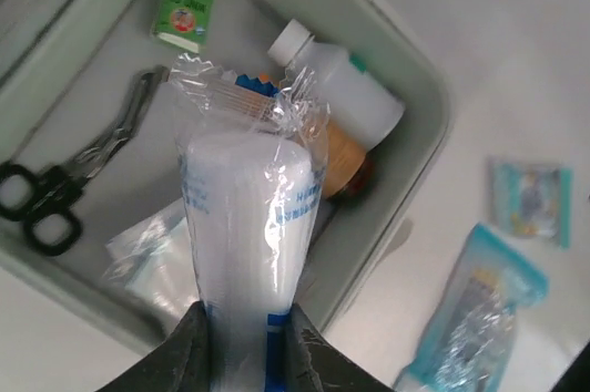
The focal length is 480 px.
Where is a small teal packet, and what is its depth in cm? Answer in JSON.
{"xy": [529, 185], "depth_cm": 42.0}
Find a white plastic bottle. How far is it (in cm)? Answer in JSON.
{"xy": [366, 111], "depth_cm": 32.7}
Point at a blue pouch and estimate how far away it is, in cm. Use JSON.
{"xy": [497, 282], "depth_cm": 40.8}
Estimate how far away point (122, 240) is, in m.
0.295
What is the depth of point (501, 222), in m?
0.420
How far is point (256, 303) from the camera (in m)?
0.122
